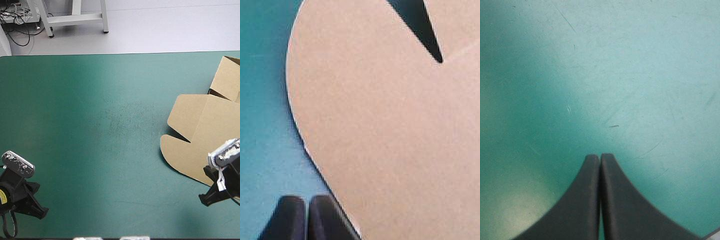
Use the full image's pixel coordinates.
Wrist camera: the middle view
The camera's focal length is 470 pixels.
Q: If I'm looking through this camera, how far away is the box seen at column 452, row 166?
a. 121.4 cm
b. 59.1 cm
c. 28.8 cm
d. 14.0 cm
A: c
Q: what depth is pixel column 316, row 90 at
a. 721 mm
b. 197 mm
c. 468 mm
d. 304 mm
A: d
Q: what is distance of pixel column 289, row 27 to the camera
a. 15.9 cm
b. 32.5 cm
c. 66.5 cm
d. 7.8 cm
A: b
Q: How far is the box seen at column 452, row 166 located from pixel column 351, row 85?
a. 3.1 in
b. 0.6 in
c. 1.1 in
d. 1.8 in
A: a
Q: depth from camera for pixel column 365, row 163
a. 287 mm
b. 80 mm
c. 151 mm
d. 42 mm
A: a
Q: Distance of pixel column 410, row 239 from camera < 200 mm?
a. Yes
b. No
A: b
